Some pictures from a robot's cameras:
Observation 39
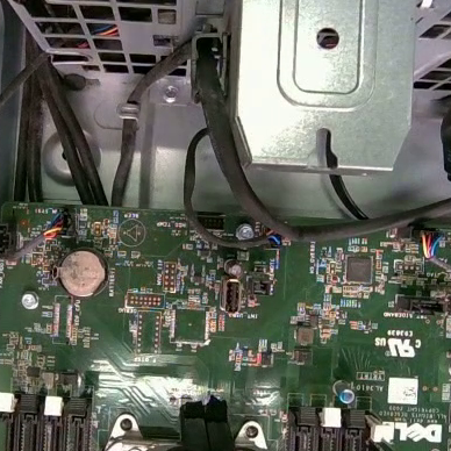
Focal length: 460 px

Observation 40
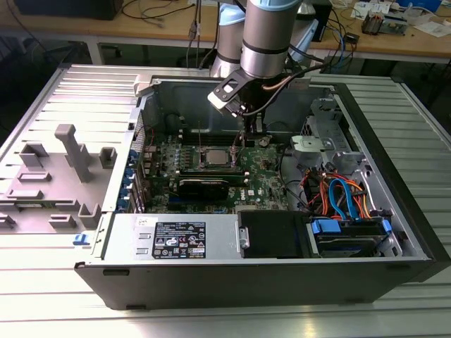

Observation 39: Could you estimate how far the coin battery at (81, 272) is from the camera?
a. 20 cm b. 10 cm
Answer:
a. 20 cm
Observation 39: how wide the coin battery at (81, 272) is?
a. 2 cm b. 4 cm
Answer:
a. 2 cm
